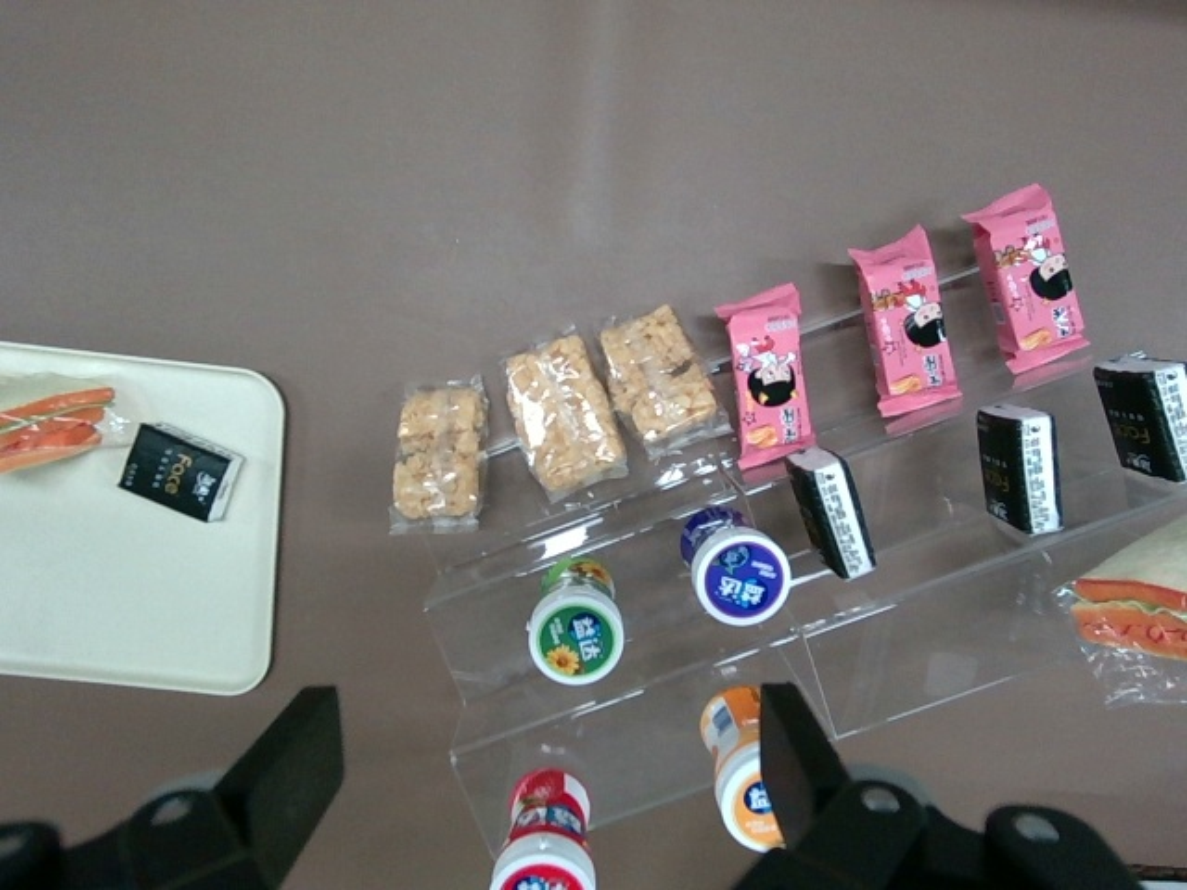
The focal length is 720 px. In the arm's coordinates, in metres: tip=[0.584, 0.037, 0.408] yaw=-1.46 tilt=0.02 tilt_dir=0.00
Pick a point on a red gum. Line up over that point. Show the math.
Red gum: at (542, 835)
Going straight down, the gripper lands at: (590, 464)
Gap right in the image: about -0.027 m
Gap up in the image: about -0.175 m
Image right, in the arm's axes = (cos(yaw), sin(yaw)) = (cos(-1.46), sin(-1.46)) = (0.111, -0.994)
Image up, in the arm's axes = (-sin(yaw), cos(yaw)) = (0.994, 0.111)
Move = gap right * image right + gap up * image up = -0.027 * (0.111, -0.994) + (-0.175) * (0.994, 0.111) = (-0.177, 0.007) m
Goal = tip + move = (0.584, 0.037) + (-0.177, 0.007) = (0.407, 0.044) m
Length of the move = sqrt((-0.177)^2 + 0.007^2) = 0.177 m
Lined up before moving (within 0.02 m)? 0.177 >= 0.02, so no
